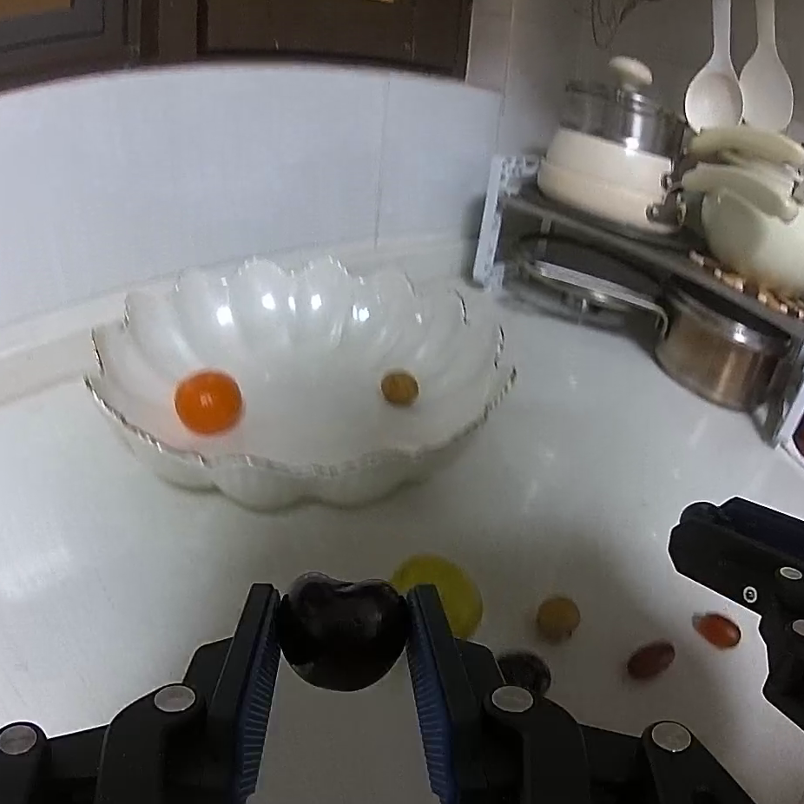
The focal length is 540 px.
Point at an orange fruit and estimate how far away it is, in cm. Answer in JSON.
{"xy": [209, 401], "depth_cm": 33.4}
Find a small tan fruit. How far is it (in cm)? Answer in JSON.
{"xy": [399, 386], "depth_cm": 37.5}
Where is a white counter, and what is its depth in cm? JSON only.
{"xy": [0, 612], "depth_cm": 23.7}
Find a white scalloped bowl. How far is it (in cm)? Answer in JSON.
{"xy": [296, 471], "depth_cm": 24.4}
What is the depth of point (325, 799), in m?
0.19
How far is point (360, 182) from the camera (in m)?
0.49
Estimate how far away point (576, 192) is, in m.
0.45
